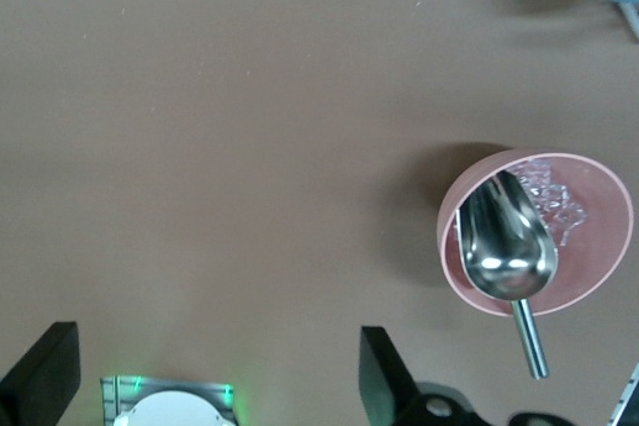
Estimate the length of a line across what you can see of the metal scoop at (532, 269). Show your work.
Real size ≈ 8.3 cm
Endpoints: (488, 296), (557, 254)
Apparent size = √((557 - 488)² + (296 - 254)²) = 81 px
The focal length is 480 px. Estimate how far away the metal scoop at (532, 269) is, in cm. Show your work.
Distance = focal length × real size / apparent size = 480 × 8.3 / 81 = 49.2 cm
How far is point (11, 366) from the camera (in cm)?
70.0
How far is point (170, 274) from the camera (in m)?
0.64
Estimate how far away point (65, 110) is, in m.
0.56
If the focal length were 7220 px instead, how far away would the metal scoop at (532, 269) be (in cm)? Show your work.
Distance = focal length × real size / apparent size = 7220 × 8.3 / 81 = 739.8 cm
